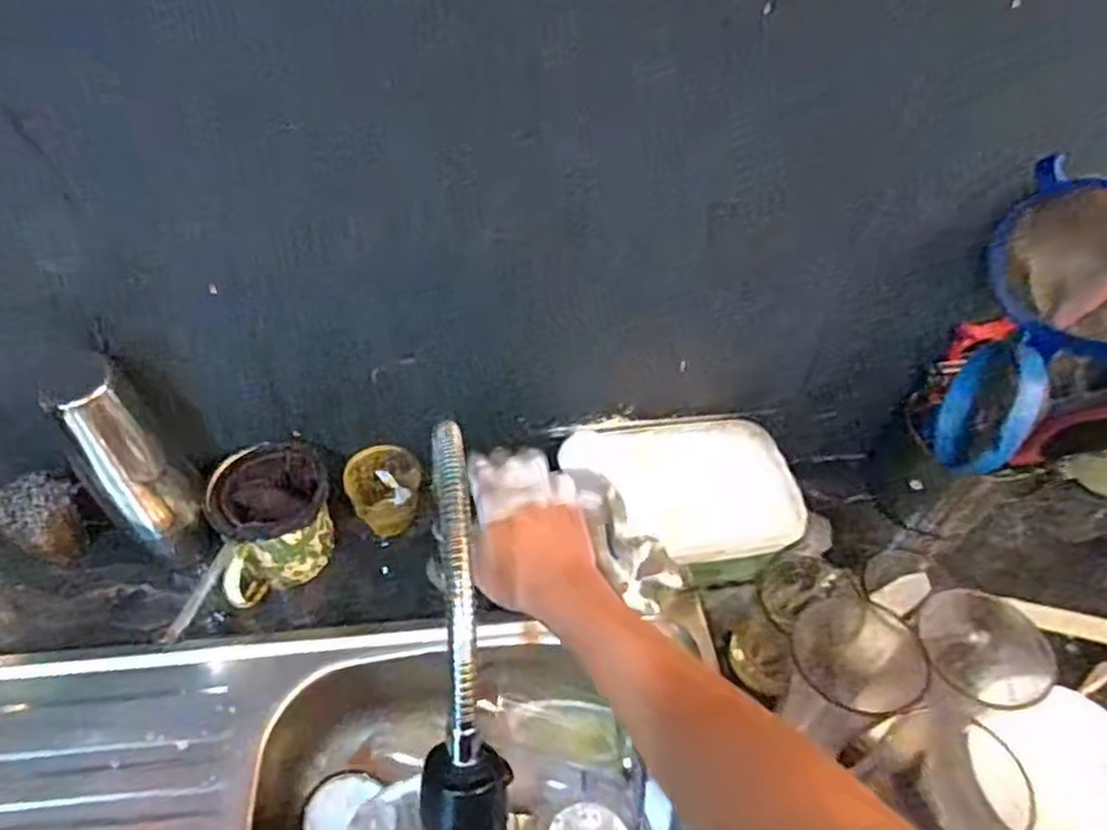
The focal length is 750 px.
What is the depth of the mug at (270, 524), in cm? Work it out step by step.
Edges: (252, 446), (252, 607)
Physical size ≈ 14.9 cm
Apparent size = 607 - 446 = 161 px
Distance = focal length · physical size / apparent size = 750 · 14.9 / 161 = 69.4 cm
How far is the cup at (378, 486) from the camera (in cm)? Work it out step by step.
Edges: (382, 443), (382, 540)
Physical size ≈ 9.4 cm
Apparent size = 540 - 443 = 97 px
Distance = focal length · physical size / apparent size = 750 · 9.4 / 97 = 72.7 cm
